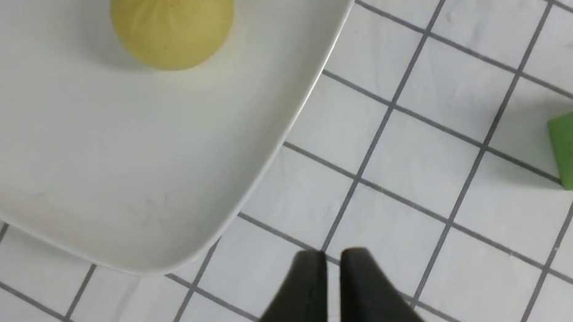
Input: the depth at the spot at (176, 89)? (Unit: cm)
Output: 27.1
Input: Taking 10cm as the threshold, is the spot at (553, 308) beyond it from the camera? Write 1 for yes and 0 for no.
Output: 1
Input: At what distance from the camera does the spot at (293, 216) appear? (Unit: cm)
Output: 26.7
